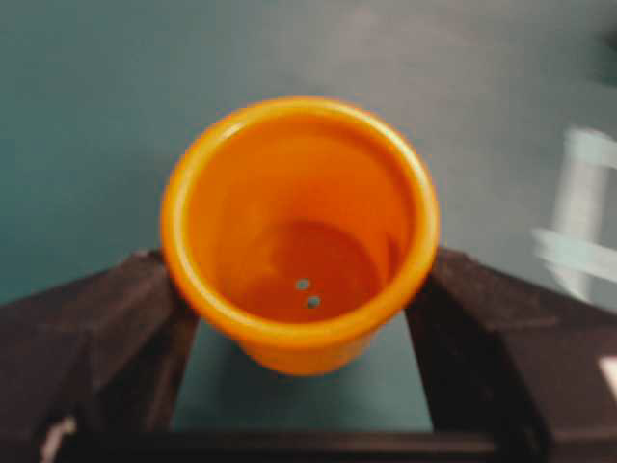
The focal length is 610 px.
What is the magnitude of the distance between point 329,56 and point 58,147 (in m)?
0.11

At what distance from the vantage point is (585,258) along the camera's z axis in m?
0.20

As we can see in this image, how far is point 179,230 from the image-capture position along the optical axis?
0.12 metres

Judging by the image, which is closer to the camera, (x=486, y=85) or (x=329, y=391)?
(x=329, y=391)

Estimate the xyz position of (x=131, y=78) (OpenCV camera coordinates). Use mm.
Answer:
(-66, -59, 243)

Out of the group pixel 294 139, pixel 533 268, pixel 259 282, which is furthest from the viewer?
pixel 533 268

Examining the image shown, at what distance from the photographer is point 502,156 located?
0.22 m

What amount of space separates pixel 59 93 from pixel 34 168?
36mm

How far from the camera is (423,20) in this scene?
0.26 meters

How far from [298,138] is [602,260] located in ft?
0.40

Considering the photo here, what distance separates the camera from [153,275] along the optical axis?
0.11 meters

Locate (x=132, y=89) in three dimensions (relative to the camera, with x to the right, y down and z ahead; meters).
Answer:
(-0.065, -0.054, 0.241)

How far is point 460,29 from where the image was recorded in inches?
10.05

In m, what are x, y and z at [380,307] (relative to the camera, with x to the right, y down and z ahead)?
(0.015, 0.014, 0.109)

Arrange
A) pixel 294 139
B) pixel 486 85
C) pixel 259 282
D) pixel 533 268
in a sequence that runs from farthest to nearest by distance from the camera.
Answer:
pixel 486 85 > pixel 533 268 > pixel 259 282 > pixel 294 139

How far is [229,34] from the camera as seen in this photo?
256mm

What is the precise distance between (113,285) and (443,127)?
0.16 meters

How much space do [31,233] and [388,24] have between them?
164mm

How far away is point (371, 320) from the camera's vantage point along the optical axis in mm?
107

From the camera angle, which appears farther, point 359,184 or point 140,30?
point 140,30

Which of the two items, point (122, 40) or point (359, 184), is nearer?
point (359, 184)

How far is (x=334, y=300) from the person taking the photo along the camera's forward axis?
16.6cm

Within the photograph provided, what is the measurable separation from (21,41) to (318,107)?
17.9 cm
